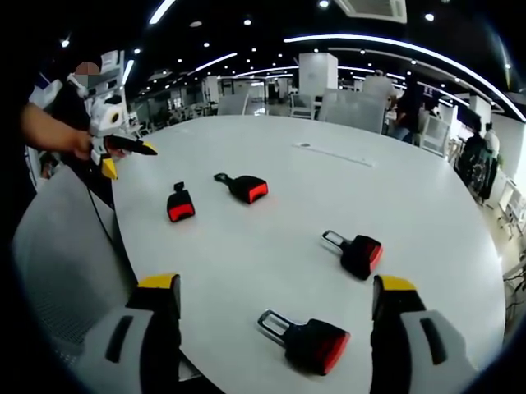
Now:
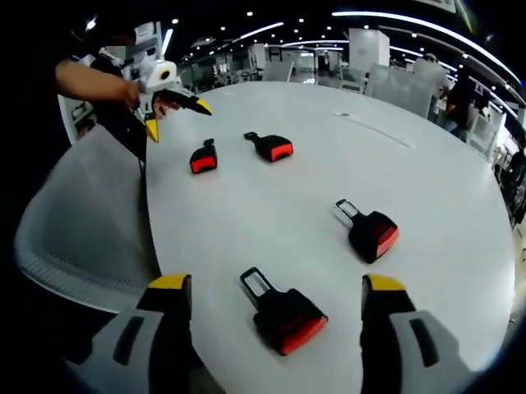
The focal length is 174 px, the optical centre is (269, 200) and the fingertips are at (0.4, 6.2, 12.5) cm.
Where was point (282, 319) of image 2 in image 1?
[314, 346]
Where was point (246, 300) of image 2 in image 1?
[269, 342]
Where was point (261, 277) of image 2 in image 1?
[278, 317]
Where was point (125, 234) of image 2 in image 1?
[110, 289]
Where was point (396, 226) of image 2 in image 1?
[380, 244]
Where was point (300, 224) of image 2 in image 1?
[295, 260]
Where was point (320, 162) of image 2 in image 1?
[294, 196]
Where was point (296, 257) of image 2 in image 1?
[301, 291]
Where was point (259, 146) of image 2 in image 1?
[233, 188]
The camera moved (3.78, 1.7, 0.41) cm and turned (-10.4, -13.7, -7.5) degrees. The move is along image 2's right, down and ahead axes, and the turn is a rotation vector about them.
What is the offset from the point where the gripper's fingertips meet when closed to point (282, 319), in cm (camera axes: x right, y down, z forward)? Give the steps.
Same point in image 1: (314, 346)
Lens distortion: too large to triangulate
Estimated depth: about 10.9 cm
Right of the camera: about 1.0 cm
Down from the camera: about 9.0 cm
Offset = (right, down, depth) - fingertips = (1.0, 9.0, 10.9) - (0.4, 6.2, 12.5) = (0.6, 2.8, -1.6) cm
Between the fingers? no
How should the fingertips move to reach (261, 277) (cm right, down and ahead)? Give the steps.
Same point in image 1: (278, 317)
Lens distortion: large, but it has little effect on this depth
Corrected for the turn = (278, 317) rotated by (10.4, 13.7, 7.5) degrees = (305, 281)
Disparity in x = 305 - 261 = 44 px
Pixels from centre = 305 - 269 = 36 px
Depth = (focal length * move right - pixels from centre * move ahead) / disparity = (174 * 3.78 - 36 * 0.41) / 44 = (657.72 - 14.76) / 44 = 642.96 / 44 = 14.6 cm
Right of the camera: about -0.7 cm
Down from the camera: about 7.0 cm
Offset = (right, down, depth) - fingertips = (-0.7, 7.0, 14.6) - (0.4, 6.2, 12.5) = (-1.1, 0.8, 2.1) cm
Between the fingers? no
